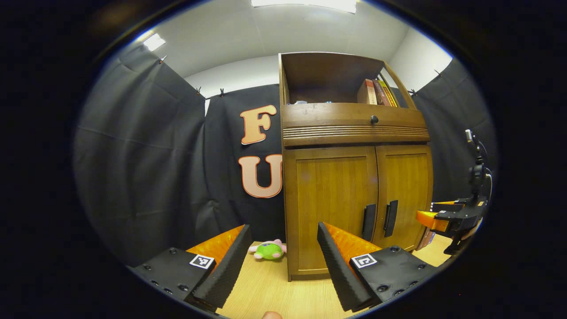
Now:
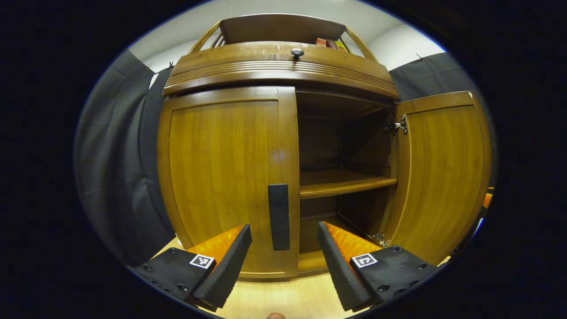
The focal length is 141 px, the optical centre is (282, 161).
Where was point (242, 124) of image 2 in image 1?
[348, 172]
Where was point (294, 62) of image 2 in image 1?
[372, 126]
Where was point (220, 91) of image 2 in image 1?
[330, 148]
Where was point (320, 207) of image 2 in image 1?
hidden
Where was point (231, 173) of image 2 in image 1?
[342, 201]
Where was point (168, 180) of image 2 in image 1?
[294, 208]
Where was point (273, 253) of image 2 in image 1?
hidden
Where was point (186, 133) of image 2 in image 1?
[312, 177]
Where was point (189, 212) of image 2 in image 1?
[307, 228]
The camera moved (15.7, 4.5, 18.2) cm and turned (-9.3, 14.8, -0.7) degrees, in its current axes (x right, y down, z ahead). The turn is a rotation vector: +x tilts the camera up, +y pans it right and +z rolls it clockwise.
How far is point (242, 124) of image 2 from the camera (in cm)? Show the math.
Match in image 1: (348, 172)
Lens distortion: too large to triangulate
Depth by eye ~ 22.9 cm
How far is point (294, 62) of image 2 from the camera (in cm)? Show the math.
Match in image 1: (372, 126)
Lens distortion: too large to triangulate
Depth by eye ~ 22.0 cm
